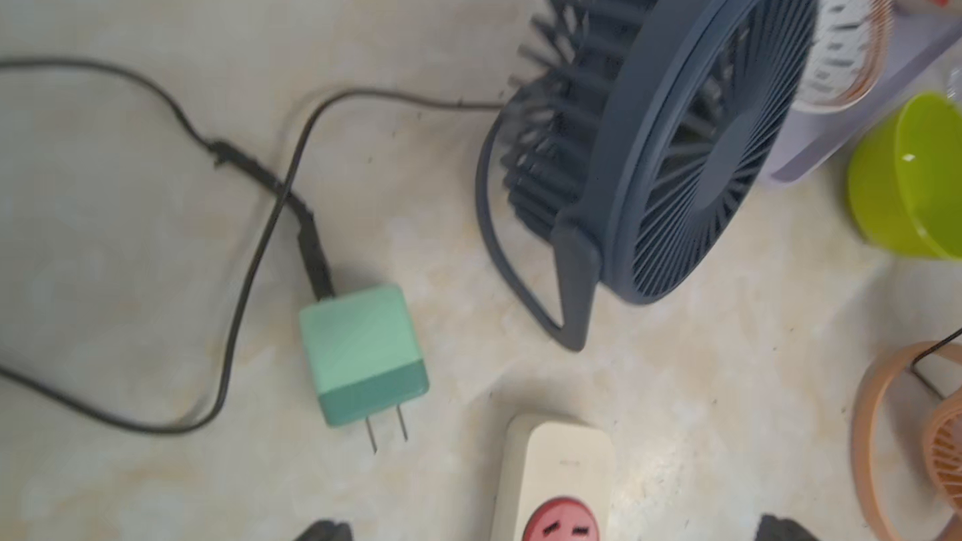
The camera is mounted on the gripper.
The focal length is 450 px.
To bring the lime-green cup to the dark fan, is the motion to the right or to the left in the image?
Left.
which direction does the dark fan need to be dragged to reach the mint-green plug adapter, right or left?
Left.
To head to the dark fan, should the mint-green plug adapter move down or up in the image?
Up.
